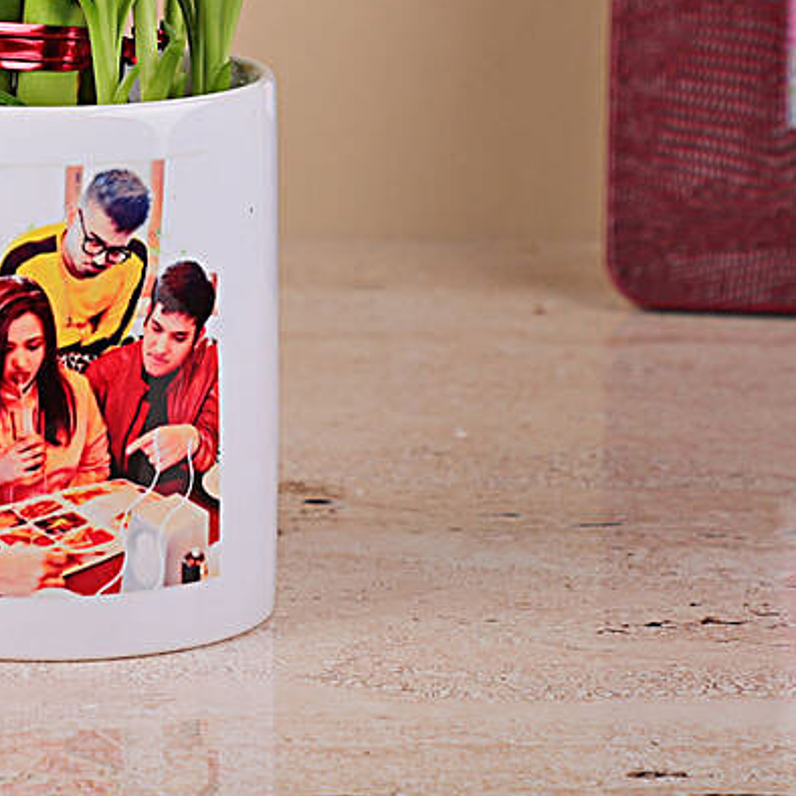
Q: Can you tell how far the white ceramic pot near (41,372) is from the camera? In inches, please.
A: 24.7
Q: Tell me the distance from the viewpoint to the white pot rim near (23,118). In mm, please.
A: 624
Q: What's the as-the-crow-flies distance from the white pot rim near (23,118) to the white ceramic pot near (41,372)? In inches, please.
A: 1.7
